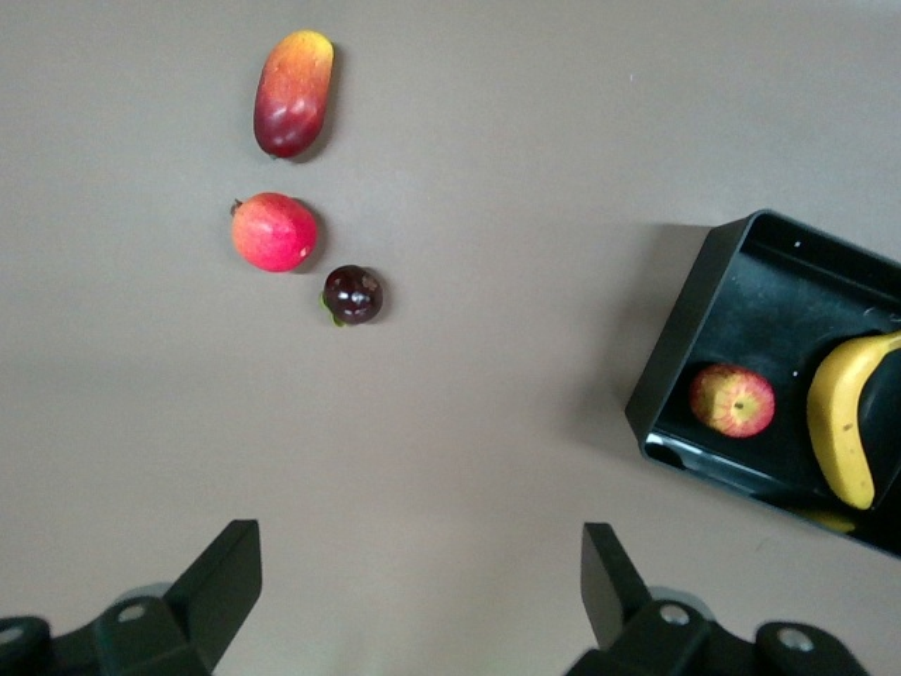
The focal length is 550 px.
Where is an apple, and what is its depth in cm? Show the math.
Position in the image: (731, 400)
Edge pixels: (716, 432), (748, 369)
Apparent size = sqrt((748 - 716)^2 + (432 - 369)^2) = 71 px
Real size: about 6.8 cm
Depth = focal length * real size / apparent size = 550 * 6.8 / 71 = 52.7 cm
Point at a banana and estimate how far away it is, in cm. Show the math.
Position in the image: (848, 420)
Edge pixels: (833, 491), (860, 337)
Apparent size = sqrt((860 - 833)^2 + (491 - 337)^2) = 156 px
Real size: about 16.4 cm
Depth = focal length * real size / apparent size = 550 * 16.4 / 156 = 57.8 cm
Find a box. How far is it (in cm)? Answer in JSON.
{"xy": [691, 331], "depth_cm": 48.9}
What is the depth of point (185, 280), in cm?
60.2
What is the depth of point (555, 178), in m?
0.56
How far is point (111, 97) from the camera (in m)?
0.57
